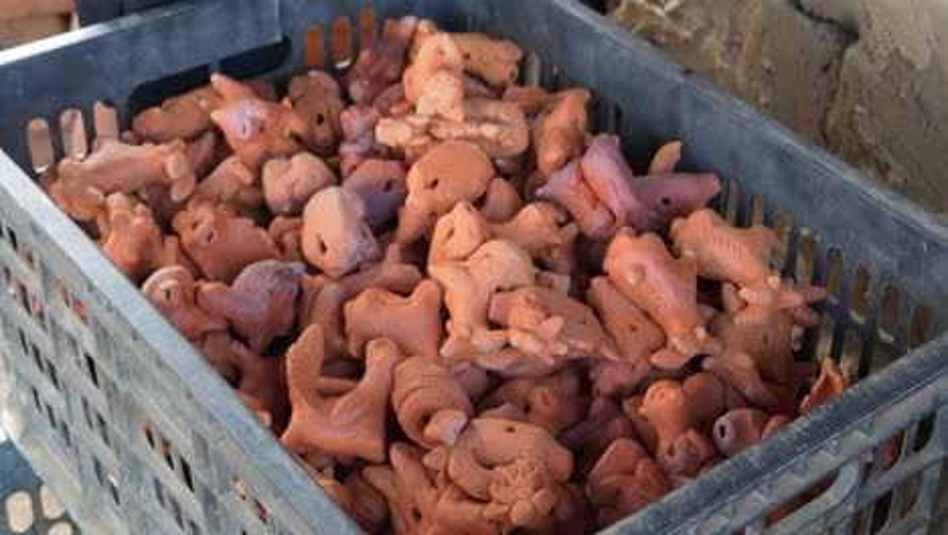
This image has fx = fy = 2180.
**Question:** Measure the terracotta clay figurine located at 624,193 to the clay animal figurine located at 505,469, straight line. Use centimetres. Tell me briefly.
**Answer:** Somewhere around 19.2 centimeters.

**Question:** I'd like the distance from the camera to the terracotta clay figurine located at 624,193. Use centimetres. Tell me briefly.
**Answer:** About 105.8 centimeters from the camera.

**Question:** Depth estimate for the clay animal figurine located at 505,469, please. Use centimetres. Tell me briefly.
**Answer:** Approximately 92.1 centimeters.

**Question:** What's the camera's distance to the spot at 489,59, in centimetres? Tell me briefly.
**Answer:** Approximately 117.4 centimeters.

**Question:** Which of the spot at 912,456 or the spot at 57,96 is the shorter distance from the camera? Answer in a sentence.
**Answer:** Pretty sure it's the spot at 912,456.

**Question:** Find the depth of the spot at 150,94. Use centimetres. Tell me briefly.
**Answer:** Somewhere near 117.1 centimeters.

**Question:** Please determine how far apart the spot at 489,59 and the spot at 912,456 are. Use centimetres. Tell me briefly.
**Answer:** Approximately 36.8 centimeters.

